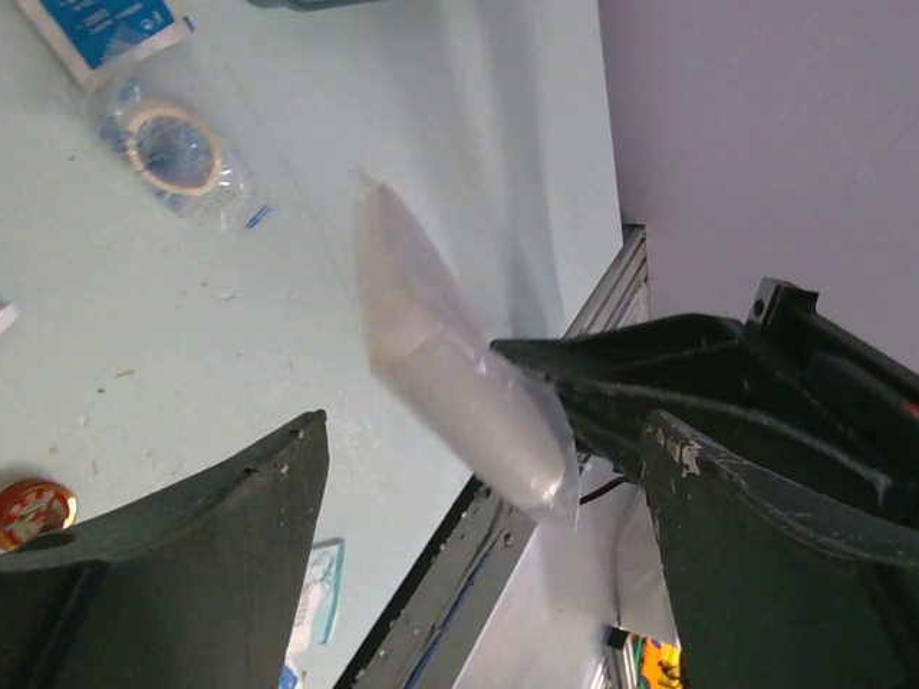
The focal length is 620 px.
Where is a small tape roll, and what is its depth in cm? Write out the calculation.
Position in the image: (152, 111)
Opposite edges: (155, 185), (191, 112)
Span in the image = √((191 - 155)² + (185 - 112)²) = 81 px
True span ≈ 3.1 cm
Distance = focal length · true span / span in the image = 620 · 3.1 / 81 = 23.7 cm
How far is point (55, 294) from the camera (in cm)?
21.6
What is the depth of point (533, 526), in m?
0.59
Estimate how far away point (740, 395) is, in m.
0.18
